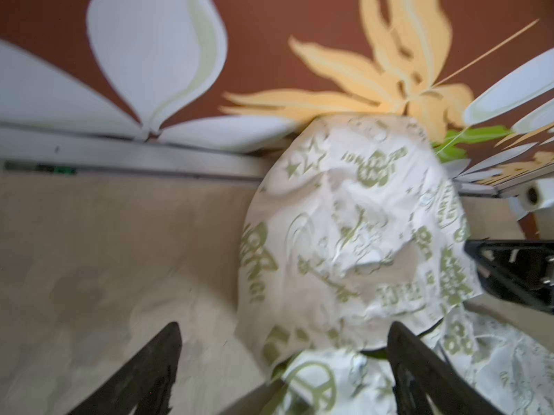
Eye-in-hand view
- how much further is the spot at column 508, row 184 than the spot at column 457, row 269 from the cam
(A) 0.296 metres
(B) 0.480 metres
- A
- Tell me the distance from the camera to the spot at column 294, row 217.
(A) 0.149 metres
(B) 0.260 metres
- A
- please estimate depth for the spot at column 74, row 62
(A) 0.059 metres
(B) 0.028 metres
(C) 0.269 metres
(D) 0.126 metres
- D
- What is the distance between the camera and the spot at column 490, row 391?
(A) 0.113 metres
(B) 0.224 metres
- B
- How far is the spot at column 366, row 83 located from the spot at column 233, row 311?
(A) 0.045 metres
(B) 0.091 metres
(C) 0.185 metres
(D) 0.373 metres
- C
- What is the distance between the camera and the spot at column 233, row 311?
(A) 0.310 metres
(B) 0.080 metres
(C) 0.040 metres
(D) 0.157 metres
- D
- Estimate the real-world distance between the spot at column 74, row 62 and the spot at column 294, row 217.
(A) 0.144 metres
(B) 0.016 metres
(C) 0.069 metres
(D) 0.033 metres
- A
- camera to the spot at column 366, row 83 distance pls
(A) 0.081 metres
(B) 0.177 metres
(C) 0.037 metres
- B
